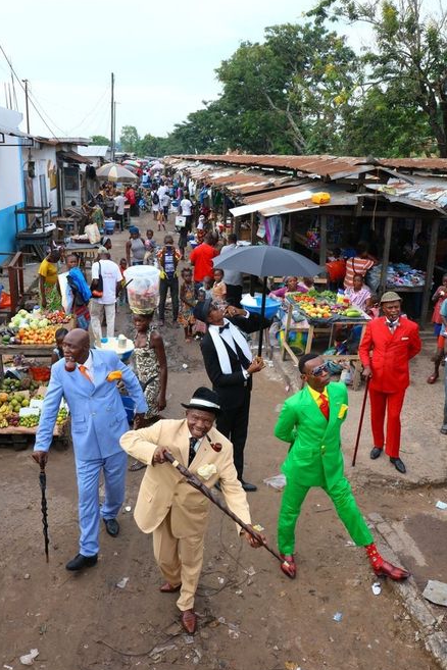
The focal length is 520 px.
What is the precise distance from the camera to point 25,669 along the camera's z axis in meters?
3.27

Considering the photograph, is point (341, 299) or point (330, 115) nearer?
point (341, 299)

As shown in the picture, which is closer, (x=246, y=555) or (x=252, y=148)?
(x=246, y=555)

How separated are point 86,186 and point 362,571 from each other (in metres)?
25.7

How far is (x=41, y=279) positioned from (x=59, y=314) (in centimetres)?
152

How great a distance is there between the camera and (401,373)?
523 centimetres

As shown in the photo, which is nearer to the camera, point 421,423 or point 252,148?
point 421,423

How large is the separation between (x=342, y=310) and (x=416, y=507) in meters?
3.33

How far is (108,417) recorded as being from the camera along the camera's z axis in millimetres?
3848

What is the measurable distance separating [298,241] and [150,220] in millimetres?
17009

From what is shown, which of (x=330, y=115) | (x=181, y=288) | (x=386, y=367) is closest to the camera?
(x=386, y=367)

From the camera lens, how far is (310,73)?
1288 inches

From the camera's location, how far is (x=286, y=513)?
3960 millimetres

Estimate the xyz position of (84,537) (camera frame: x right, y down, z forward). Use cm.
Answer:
(-107, 155, 398)

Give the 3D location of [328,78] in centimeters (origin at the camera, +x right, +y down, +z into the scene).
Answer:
(434, -1067, 2134)

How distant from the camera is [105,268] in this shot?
8642 millimetres

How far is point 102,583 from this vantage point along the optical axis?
13.0 ft

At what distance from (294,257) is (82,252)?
31.4 ft

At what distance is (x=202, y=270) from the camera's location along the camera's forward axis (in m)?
10.8

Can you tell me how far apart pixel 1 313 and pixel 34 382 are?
3.52m

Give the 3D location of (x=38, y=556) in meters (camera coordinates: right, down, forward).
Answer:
(-1.51, 1.81, 4.24)

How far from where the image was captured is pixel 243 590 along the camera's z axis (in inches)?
155

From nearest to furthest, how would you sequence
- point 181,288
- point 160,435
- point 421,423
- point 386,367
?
point 160,435 < point 386,367 < point 421,423 < point 181,288
